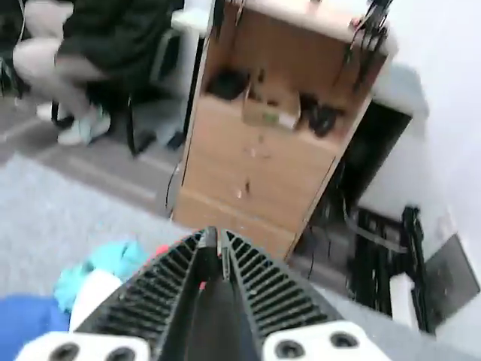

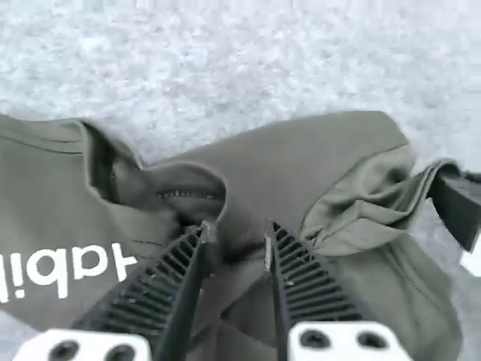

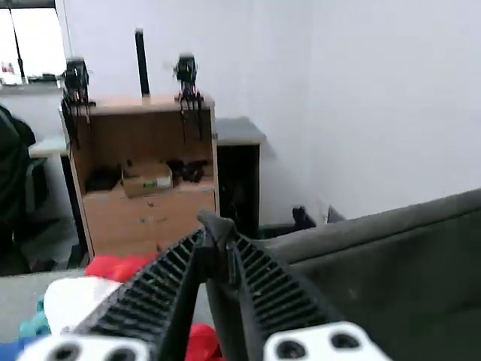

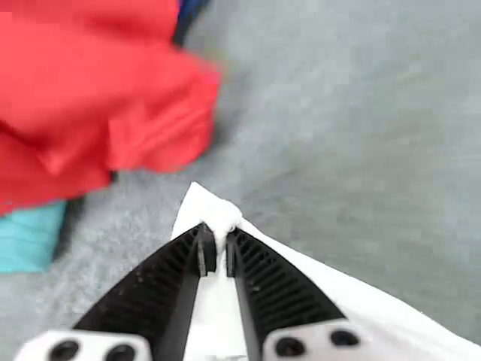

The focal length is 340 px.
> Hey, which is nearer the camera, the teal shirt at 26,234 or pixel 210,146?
The teal shirt at 26,234.
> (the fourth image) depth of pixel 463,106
~23.0 centimetres.
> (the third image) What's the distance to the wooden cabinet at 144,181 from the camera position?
~138.5 centimetres.
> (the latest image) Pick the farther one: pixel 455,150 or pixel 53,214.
Pixel 455,150.
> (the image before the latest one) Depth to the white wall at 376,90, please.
~133.7 centimetres.
